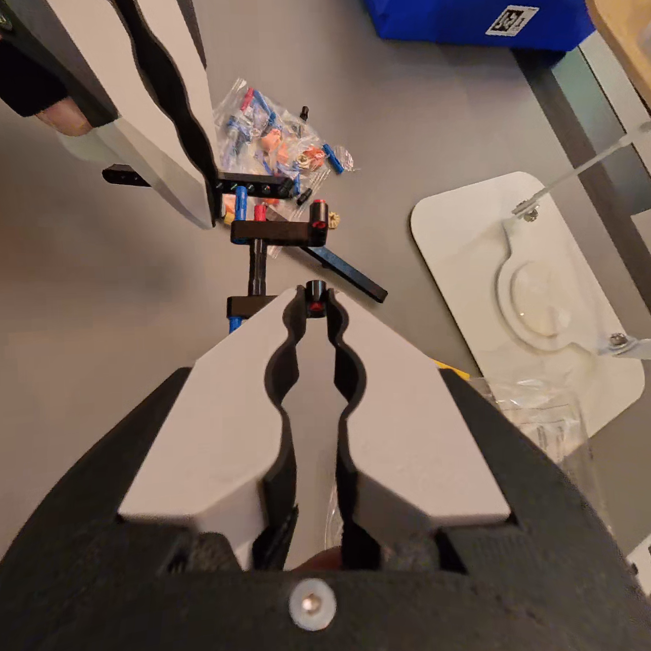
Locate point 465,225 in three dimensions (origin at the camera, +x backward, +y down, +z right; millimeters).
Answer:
(-332, -82, 115)

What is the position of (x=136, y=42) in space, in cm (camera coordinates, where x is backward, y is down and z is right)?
(-16.3, -11.6, -7.8)

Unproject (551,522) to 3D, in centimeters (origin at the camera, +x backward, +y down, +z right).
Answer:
(-6.3, 3.1, 3.6)

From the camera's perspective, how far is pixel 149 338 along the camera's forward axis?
22.5 cm

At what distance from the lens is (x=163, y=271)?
0.24 metres

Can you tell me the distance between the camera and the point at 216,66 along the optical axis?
290mm

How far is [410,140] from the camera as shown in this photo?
340 millimetres

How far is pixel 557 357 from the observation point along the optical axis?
0.33 meters

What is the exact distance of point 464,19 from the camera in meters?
0.36

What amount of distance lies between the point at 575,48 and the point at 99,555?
0.62 meters

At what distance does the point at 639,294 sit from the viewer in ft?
1.29

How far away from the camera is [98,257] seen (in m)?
0.23

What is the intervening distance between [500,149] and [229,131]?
254 millimetres

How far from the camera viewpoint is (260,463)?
0.233ft
